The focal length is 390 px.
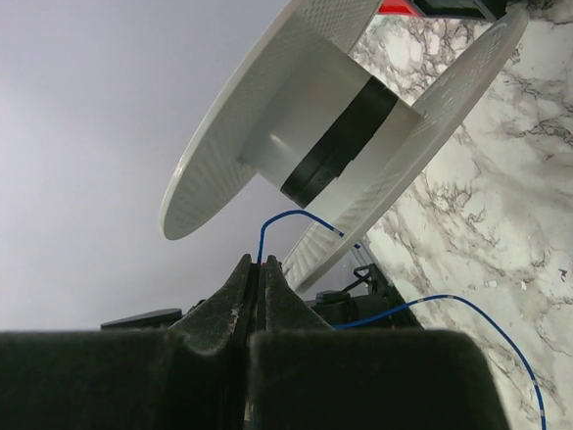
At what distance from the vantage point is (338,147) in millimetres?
178

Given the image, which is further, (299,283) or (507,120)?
(507,120)

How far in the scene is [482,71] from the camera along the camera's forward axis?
0.130 meters

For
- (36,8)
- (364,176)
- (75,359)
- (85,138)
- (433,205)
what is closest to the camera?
(75,359)

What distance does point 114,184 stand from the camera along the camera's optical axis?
775 mm

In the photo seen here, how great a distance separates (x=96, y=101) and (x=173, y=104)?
141 mm

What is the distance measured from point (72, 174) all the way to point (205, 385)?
82.4 cm

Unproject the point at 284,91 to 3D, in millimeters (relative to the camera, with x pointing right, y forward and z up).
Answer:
(-1, 177, 57)

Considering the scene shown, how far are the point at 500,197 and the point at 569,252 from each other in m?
0.080

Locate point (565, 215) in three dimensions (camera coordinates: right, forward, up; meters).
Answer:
(0.197, 0.271, -0.001)

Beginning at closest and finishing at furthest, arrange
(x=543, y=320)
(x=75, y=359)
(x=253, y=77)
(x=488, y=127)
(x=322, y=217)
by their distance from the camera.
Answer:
(x=75, y=359)
(x=253, y=77)
(x=322, y=217)
(x=543, y=320)
(x=488, y=127)

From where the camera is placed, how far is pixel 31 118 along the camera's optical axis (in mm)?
697

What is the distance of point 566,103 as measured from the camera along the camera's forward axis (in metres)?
0.259

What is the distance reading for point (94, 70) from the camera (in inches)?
26.86

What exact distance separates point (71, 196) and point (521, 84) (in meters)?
0.783

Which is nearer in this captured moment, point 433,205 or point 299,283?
point 299,283

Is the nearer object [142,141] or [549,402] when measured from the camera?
[549,402]

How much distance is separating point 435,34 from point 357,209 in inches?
13.45

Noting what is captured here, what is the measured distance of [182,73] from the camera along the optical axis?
708 mm

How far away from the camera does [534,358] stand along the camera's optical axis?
321 millimetres

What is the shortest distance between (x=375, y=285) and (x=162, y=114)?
20.12 inches

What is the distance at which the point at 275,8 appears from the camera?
684 mm

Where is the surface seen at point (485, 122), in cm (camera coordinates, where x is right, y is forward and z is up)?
(17.9, 34.6, 8.3)
